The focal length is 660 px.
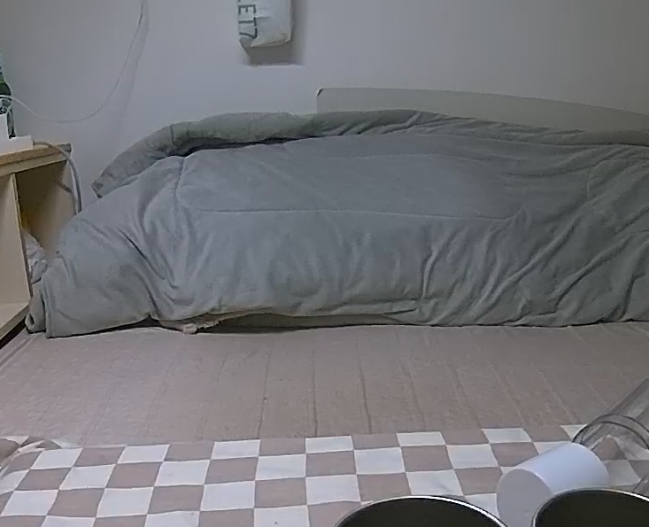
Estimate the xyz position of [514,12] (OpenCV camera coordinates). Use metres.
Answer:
(0.450, -0.626, 1.477)

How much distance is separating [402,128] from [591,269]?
50.6 centimetres

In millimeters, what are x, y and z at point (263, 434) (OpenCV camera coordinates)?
(-72, 200, 758)

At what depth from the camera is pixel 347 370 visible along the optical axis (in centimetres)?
95.0

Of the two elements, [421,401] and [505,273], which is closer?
[421,401]

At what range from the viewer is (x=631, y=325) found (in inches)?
45.17

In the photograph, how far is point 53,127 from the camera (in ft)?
4.701

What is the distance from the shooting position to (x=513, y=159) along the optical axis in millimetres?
1367

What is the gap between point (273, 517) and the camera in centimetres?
45.4

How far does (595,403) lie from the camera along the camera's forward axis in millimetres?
831

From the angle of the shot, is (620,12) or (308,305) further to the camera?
(620,12)

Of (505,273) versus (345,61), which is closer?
(505,273)

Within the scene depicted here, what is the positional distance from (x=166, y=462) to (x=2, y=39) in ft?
4.175

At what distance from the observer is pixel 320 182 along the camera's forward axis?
1.238 metres

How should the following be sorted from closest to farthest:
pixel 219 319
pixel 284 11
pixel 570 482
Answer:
pixel 570 482, pixel 219 319, pixel 284 11

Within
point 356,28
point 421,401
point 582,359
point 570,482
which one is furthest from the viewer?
point 356,28

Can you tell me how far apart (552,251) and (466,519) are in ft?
3.232

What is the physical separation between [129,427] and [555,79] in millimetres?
1284

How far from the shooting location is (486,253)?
117.3cm

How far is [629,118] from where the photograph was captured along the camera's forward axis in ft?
5.006

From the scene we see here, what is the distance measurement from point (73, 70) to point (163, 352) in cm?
79.0

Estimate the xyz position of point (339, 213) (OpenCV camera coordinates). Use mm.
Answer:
(27, -91, 1182)

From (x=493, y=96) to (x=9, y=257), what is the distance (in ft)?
3.613
